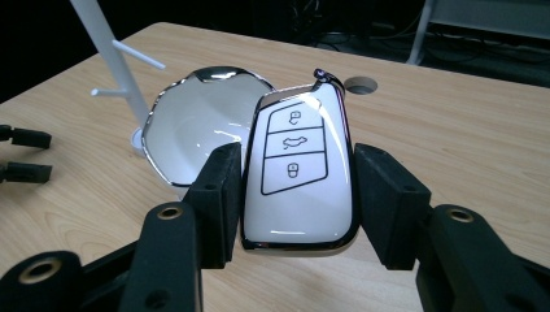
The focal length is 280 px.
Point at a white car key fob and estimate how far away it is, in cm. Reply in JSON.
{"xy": [298, 217], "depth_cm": 9.1}
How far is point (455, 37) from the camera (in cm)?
163.5
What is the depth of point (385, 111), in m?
0.375
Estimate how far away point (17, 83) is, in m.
0.728
